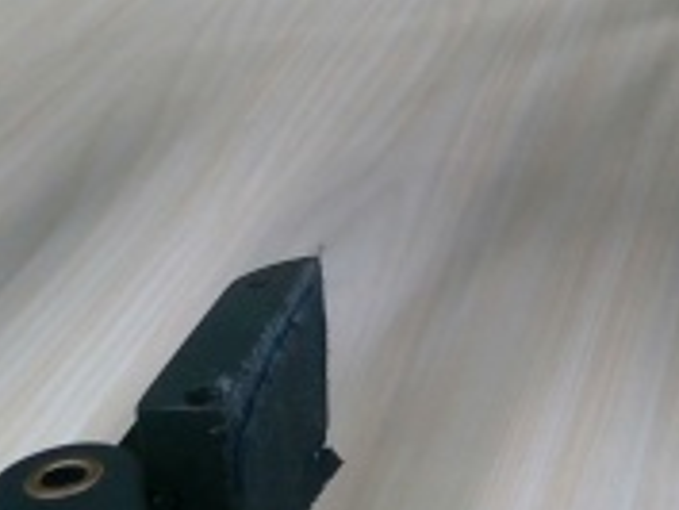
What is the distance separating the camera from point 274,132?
38.9 centimetres

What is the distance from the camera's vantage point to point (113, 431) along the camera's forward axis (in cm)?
29.9

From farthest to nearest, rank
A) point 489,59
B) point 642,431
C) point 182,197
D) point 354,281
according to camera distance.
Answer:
point 489,59, point 182,197, point 354,281, point 642,431

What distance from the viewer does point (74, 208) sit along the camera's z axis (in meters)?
0.36

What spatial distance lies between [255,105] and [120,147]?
0.06m

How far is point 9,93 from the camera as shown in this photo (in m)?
0.41

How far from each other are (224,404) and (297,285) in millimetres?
25

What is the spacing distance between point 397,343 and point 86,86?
20.0cm

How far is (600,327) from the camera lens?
1.041 feet

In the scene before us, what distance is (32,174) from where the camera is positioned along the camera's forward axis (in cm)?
37.6

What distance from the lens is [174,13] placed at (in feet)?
1.46

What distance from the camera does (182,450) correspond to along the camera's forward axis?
7.2cm

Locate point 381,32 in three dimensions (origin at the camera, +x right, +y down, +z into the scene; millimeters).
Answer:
(23, -115, 436)

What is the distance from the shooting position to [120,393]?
0.31 meters

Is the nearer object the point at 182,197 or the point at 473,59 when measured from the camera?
the point at 182,197

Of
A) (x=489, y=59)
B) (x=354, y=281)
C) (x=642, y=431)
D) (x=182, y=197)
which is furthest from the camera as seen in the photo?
(x=489, y=59)

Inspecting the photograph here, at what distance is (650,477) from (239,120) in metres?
0.24

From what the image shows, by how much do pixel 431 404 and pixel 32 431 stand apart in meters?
0.14

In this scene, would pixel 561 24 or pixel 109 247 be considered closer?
pixel 109 247

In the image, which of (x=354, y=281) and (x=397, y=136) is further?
(x=397, y=136)

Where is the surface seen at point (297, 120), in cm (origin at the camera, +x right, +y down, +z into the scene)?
(-1.8, -6.2, 39.4)

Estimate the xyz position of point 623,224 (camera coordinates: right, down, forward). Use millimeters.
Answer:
(124, -14, 351)

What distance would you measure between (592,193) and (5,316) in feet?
0.79
